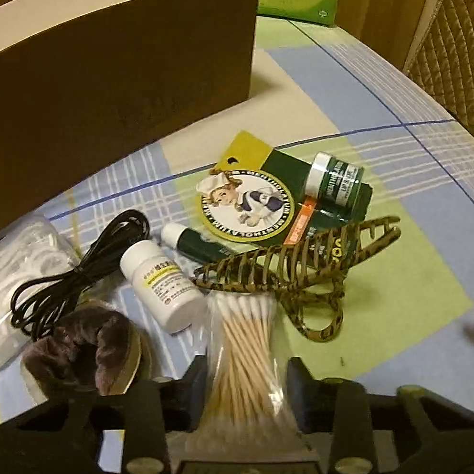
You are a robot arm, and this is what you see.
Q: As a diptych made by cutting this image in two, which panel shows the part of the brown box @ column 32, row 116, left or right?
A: left
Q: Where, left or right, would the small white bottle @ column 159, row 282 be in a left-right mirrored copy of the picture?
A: right
